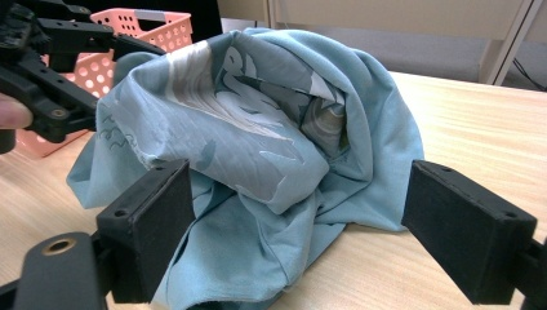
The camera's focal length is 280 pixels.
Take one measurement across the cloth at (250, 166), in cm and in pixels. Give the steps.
Real size ≈ 13.8 cm
Edge pixels: (184, 48), (306, 266)
Size in the image = sqrt((306 - 184)^2 + (266 - 48)^2) = 250 px
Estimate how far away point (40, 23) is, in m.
0.184
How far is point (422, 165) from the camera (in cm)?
8.7
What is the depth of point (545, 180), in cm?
23.9
